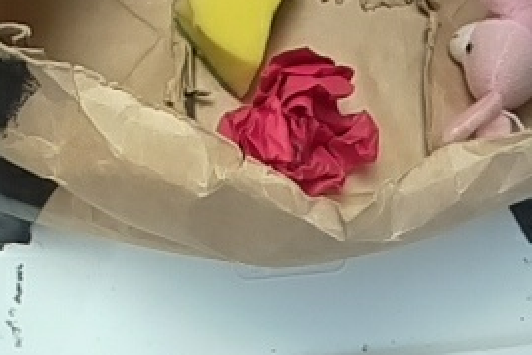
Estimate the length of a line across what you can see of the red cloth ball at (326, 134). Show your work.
Real size ≈ 5.8 cm
Edge pixels: (260, 79), (366, 167)
Size in the image = √((366 - 260)² + (167 - 79)²) = 138 px
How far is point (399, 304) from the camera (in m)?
0.290
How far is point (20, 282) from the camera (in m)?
0.294
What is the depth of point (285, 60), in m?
0.254
